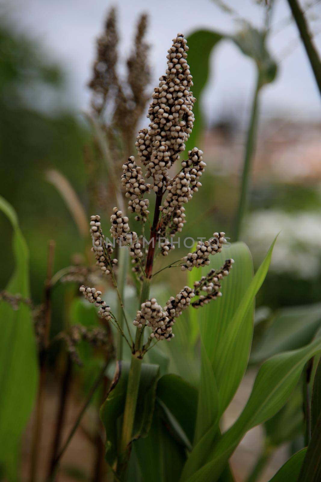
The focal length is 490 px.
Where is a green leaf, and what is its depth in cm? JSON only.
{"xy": [239, 340], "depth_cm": 37.1}
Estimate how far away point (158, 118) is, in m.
0.305
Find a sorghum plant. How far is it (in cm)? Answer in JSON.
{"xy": [161, 225], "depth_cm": 32.8}
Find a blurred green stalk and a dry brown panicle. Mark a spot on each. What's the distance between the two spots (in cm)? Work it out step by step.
Blurred green stalk: at (247, 162), depth ≈ 58.7 cm
Dry brown panicle: at (134, 88), depth ≈ 53.6 cm
Difference across the image ≈ 15.1 cm
Depth difference = 58.7 - 53.6 = 5.1 cm
Distance = √(difference across the image² + depth difference²) = √(15.1² + 5.1²) = 15.9 cm
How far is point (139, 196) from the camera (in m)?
0.315
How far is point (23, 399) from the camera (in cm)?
57.4
